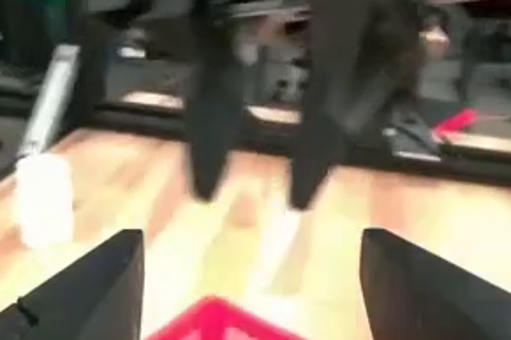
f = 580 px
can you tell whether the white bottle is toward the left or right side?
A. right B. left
B
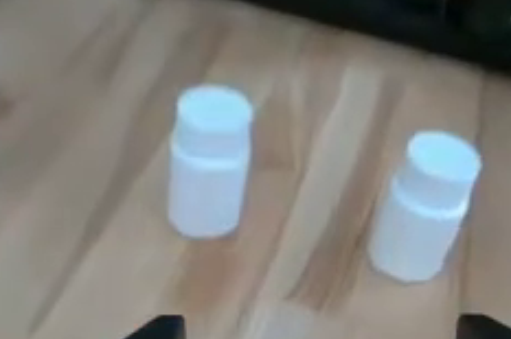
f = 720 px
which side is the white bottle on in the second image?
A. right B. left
A
